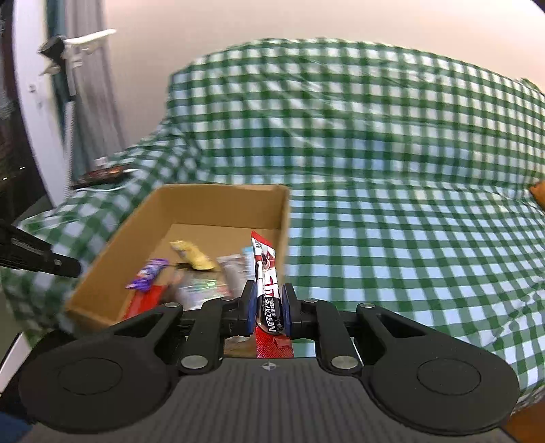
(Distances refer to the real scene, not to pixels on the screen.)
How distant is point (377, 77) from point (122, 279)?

Looks like 80.2 centimeters.

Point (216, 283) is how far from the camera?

It's about 39.9 centimeters away.

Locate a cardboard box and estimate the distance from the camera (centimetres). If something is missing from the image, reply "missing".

(204, 197), 52.0 centimeters

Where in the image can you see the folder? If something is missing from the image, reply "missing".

missing

